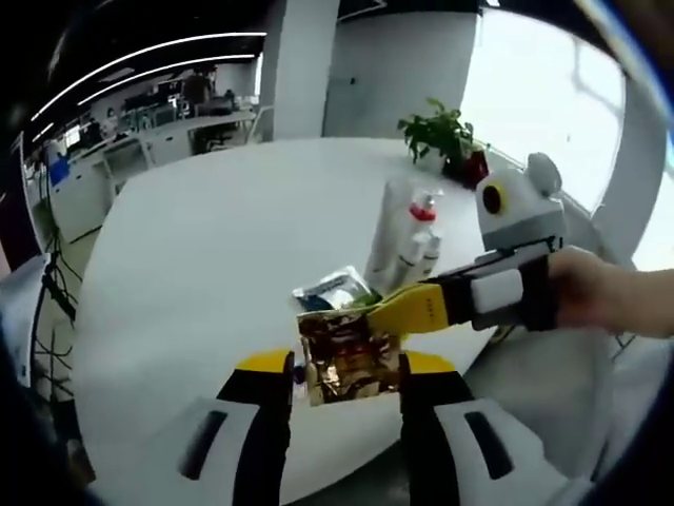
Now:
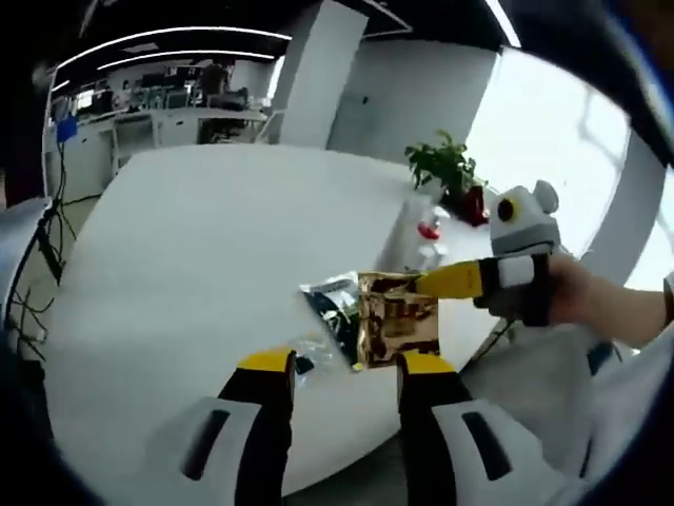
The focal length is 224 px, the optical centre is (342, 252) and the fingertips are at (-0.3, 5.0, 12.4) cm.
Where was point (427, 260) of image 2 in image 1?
[422, 247]
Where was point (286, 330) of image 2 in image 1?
[284, 335]
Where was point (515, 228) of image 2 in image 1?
[506, 221]
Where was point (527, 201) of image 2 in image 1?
[517, 186]
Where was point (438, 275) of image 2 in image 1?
[395, 305]
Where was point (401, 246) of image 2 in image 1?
[393, 233]
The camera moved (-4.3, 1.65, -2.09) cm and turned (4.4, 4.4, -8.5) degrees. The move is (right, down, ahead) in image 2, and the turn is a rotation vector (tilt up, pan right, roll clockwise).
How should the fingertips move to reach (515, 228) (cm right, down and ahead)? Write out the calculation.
In image 1: (506, 221)
Lens distortion: too large to triangulate
Estimated depth ≈ 17.1 cm
Right of the camera ≈ 17.2 cm
Down from the camera ≈ -2.4 cm
Offset = (right, down, depth) − fingertips = (17.2, -2.4, 17.1) − (-0.3, 5.0, 12.4) = (17.5, -7.4, 4.7) cm
If I closed now, would that point be between the fingertips? no
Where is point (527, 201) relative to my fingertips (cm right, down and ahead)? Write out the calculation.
In image 1: (517, 186)
Lens distortion: too large to triangulate
Estimated depth ≈ 15.7 cm
Right of the camera ≈ 18.0 cm
Down from the camera ≈ -4.9 cm
Offset = (right, down, depth) − fingertips = (18.0, -4.9, 15.7) − (-0.3, 5.0, 12.4) = (18.3, -9.9, 3.3) cm
If I closed now, would that point be between the fingertips? no
